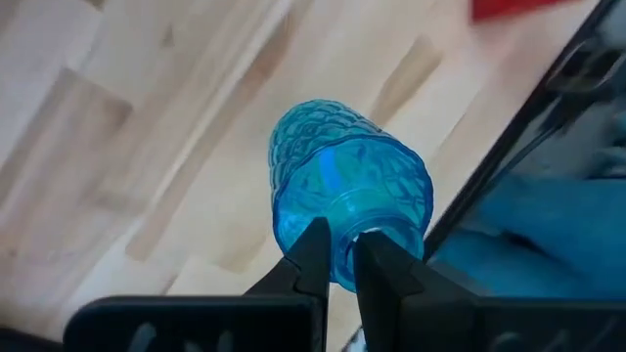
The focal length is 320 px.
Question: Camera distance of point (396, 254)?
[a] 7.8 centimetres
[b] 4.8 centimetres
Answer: a

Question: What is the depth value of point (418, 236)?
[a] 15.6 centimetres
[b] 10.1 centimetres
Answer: b

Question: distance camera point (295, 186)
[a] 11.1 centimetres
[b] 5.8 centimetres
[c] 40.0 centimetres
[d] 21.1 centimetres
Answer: a

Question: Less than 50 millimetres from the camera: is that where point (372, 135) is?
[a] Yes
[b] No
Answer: b

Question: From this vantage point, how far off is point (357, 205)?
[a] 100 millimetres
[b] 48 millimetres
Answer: a

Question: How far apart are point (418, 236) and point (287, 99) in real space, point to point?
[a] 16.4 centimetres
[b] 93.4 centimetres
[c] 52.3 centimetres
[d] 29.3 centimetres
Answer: a

